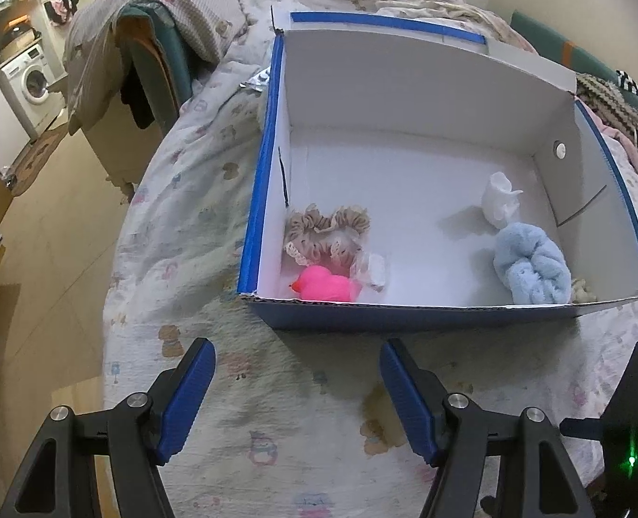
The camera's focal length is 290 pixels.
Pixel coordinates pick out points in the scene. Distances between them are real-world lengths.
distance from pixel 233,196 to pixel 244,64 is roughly 35.3 centimeters
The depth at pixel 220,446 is 16.9 centimeters.
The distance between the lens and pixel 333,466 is 16.4 centimeters.
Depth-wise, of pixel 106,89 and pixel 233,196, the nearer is pixel 233,196.
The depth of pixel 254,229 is 13.0 centimeters.
